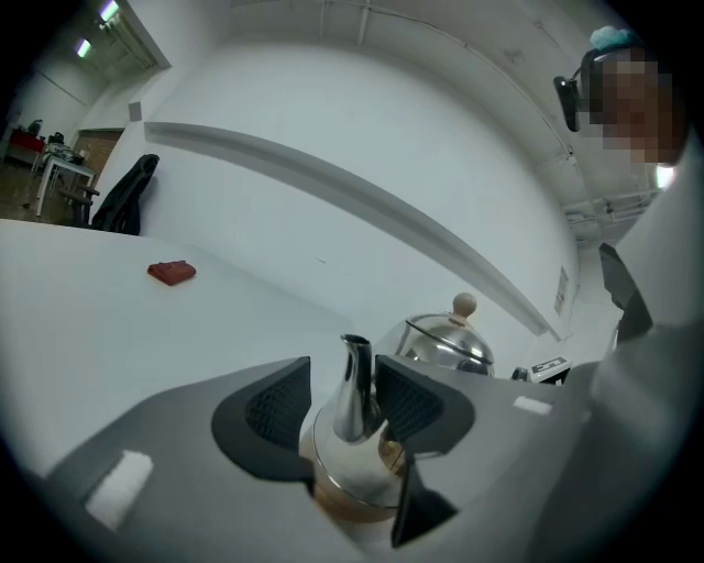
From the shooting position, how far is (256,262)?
0.901 metres

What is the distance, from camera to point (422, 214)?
2.811ft

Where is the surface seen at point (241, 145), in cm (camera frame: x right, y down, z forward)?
(-73.0, -90.6, 80.5)

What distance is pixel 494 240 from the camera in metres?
0.936

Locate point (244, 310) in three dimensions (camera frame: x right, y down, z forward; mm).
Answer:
(-361, 102, 506)

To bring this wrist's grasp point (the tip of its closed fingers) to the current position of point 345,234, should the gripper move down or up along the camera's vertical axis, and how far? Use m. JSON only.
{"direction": "up", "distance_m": 0.324}

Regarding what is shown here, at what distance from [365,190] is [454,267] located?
2.577 feet

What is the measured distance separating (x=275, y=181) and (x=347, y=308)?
2.918ft

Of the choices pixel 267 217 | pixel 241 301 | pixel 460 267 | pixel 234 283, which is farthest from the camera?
pixel 460 267

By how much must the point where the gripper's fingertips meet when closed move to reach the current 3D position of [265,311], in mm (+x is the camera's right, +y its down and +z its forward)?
(-321, 60, 457)

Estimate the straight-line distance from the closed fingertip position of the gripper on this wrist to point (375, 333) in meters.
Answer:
0.958

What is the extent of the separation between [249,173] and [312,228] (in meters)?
0.571

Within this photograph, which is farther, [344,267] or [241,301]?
[344,267]

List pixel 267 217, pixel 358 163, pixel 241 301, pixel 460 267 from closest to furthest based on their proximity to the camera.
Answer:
pixel 241 301
pixel 358 163
pixel 267 217
pixel 460 267

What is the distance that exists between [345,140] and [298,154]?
27.6 centimetres

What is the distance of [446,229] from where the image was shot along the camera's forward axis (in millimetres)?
876

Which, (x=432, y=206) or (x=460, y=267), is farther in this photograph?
(x=460, y=267)

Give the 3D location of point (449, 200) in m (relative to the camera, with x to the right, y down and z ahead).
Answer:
(0.601, -0.491, 0.870)

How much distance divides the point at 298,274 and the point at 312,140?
2.520ft

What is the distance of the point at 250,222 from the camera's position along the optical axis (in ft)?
2.880

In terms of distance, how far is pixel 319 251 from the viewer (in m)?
0.940

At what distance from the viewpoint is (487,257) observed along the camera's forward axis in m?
0.930

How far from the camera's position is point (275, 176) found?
0.869 meters

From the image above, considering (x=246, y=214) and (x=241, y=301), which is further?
(x=246, y=214)

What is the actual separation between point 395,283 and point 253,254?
0.875 meters

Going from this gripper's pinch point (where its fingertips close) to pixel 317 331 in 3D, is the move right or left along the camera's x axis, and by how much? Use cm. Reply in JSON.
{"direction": "left", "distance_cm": 14.0}

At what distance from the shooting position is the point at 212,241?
855mm
